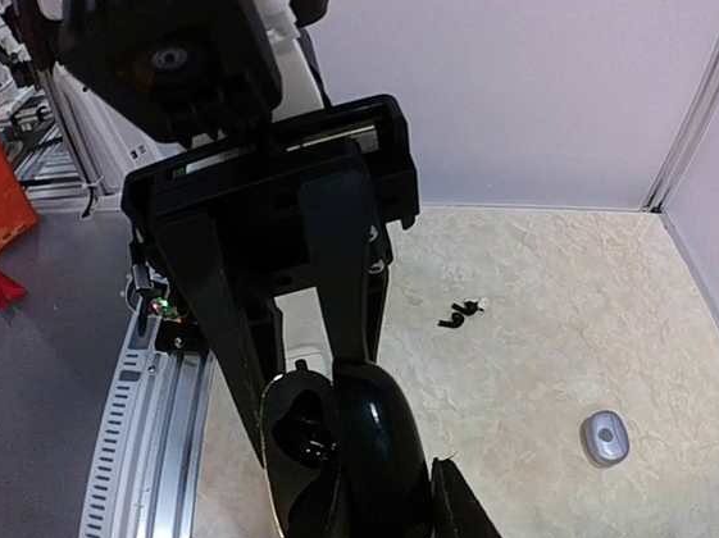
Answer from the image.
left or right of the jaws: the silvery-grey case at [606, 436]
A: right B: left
A

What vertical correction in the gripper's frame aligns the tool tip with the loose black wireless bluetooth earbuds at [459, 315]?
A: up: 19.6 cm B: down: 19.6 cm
B

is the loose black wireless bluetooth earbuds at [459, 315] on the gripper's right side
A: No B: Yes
B

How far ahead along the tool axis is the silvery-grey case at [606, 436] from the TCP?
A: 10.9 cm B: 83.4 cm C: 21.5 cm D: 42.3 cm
C

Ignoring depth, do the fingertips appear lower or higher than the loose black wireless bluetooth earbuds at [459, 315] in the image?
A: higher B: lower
B

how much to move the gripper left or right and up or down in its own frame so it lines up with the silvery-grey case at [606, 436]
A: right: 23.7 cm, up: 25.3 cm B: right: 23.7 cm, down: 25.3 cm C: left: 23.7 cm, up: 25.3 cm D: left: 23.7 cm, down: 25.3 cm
B

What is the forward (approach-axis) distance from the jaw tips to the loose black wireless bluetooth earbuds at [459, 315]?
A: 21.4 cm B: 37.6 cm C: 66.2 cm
B

